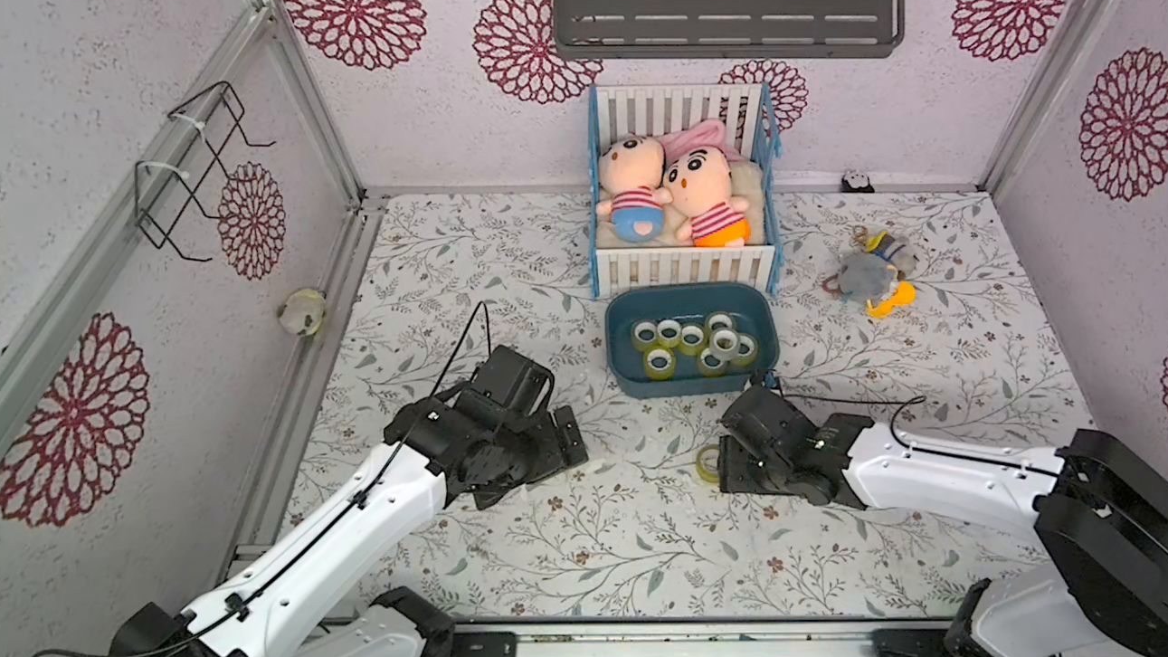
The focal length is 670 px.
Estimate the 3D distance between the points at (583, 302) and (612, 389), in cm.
16.3
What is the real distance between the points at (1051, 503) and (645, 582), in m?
0.511
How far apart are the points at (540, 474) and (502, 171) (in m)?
0.682
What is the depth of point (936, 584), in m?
0.819
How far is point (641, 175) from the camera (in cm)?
108.0
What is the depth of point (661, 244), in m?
1.084
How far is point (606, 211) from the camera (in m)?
1.090
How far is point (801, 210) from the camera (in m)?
1.218
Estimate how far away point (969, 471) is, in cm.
52.3
